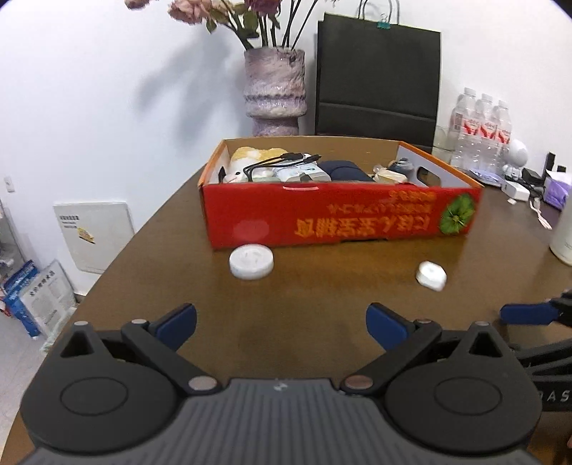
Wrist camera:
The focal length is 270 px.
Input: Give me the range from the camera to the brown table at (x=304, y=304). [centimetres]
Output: 20.8 cm, roughly.
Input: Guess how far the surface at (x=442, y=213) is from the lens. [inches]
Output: Looks like 10.5 in.
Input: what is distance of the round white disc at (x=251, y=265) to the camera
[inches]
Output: It's roughly 9.2 in from the lens.
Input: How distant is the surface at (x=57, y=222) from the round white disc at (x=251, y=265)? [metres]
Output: Around 1.098 m, point to point.
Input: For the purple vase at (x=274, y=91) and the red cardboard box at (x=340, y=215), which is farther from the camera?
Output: The purple vase is deeper.
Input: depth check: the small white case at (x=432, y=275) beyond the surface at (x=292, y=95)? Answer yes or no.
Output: No.
